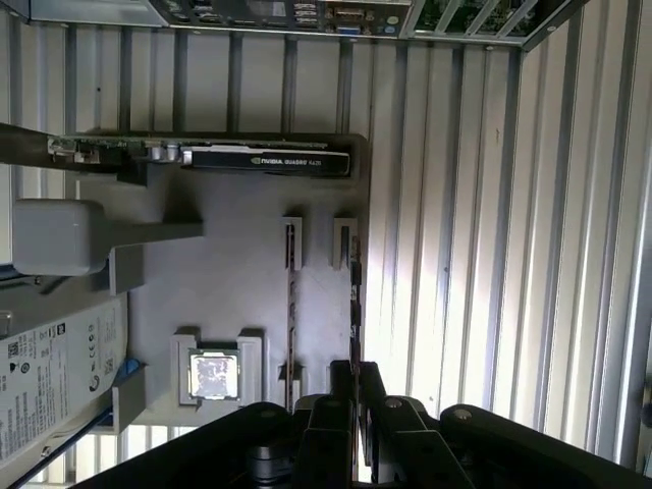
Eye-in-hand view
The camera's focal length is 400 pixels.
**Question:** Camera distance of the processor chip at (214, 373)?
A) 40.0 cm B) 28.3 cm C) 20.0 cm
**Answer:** B

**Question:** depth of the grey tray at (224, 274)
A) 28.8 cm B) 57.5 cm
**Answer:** A

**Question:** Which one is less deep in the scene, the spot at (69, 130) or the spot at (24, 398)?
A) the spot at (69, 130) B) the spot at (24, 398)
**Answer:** B

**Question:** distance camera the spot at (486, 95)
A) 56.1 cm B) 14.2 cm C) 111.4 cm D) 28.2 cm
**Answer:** D

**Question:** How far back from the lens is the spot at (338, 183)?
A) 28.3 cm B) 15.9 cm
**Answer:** A

